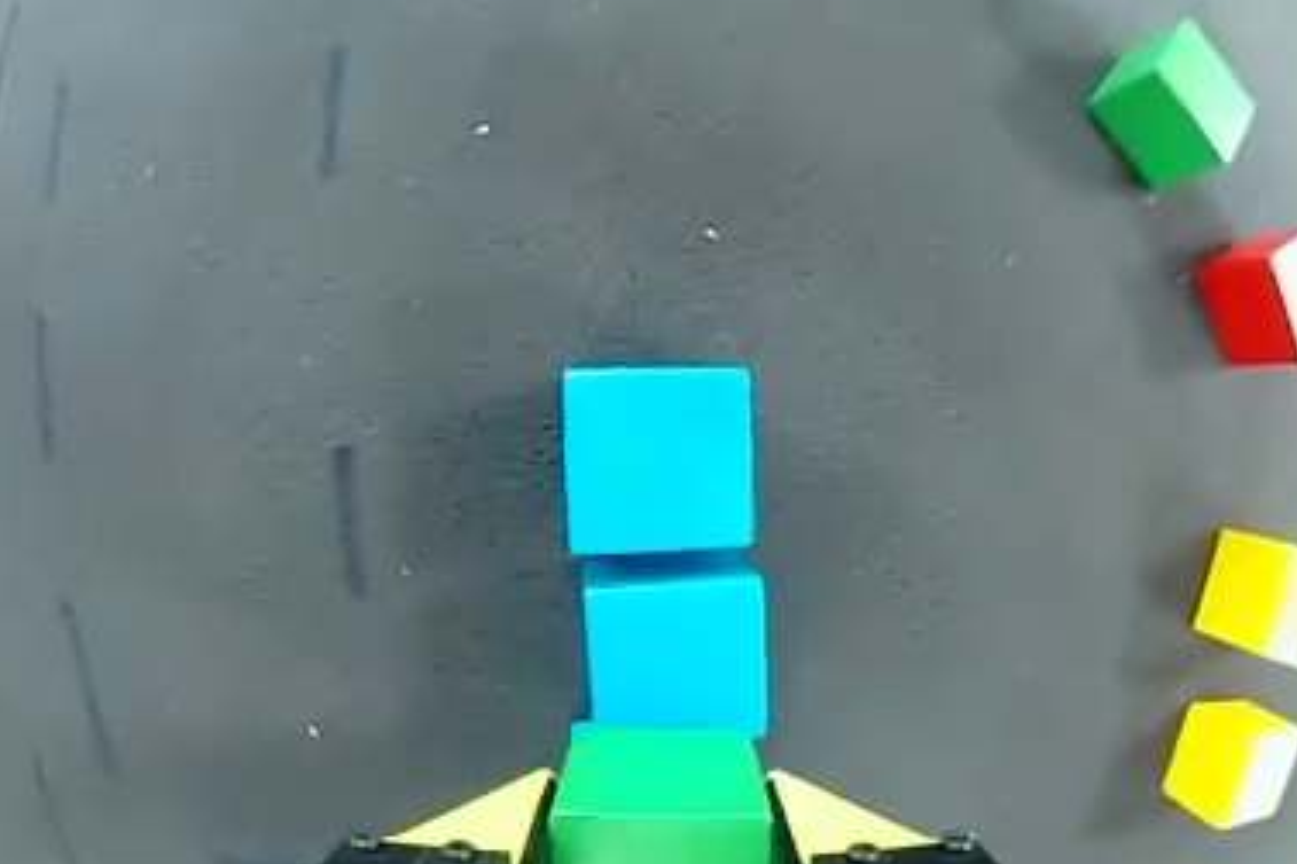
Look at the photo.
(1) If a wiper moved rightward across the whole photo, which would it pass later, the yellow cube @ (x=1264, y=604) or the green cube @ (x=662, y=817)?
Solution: the yellow cube
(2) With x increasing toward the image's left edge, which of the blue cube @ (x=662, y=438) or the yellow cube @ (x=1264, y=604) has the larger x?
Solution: the blue cube
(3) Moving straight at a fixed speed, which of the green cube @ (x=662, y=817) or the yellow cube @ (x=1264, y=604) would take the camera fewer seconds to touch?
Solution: the green cube
